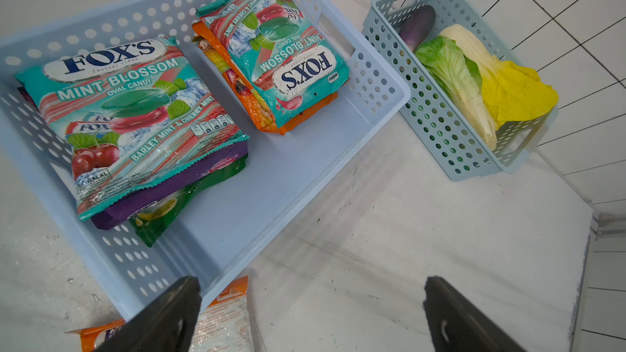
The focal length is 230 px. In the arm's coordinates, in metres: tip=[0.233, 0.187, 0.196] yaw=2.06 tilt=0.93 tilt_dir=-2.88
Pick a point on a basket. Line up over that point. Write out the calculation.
Basket: at (232, 219)
Where the gripper would land: (263, 278)
Gap right in the picture ≈ -0.041 m
Gap up in the picture ≈ 0.056 m
Picture right, in the arm's axes = (cos(yaw), sin(yaw)) = (cos(2.06), sin(2.06)) = (-0.470, 0.883)
Picture up, in the arm's axes = (-sin(yaw), cos(yaw)) = (-0.883, -0.470)
Move = gap right * picture right + gap up * picture up = -0.041 * (-0.470, 0.883) + 0.056 * (-0.883, -0.470) = (-0.030, -0.063) m
Goal = tip + move = (0.233, 0.187) + (-0.030, -0.063) = (0.203, 0.124) m
Distance to move = sqrt((-0.030)^2 + (-0.063)^2) = 0.070 m
Already lined up (within 0.02 m)? 0.070 >= 0.02, so no
